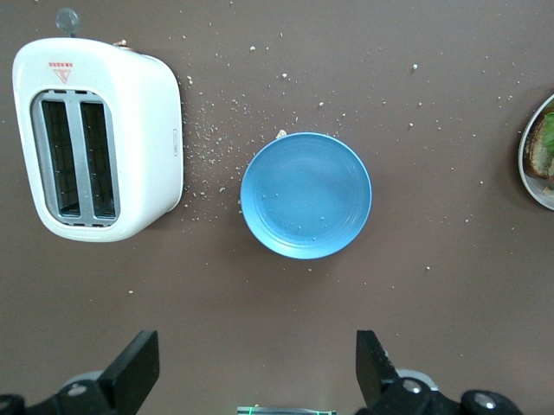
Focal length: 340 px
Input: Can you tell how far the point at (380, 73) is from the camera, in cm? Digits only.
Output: 47.5
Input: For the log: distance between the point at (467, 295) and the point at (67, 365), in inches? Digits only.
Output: 29.8
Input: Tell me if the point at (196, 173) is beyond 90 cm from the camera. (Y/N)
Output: N
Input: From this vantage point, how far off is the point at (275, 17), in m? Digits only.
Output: 0.459
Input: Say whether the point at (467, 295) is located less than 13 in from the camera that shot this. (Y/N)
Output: N
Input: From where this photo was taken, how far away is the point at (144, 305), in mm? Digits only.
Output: 601
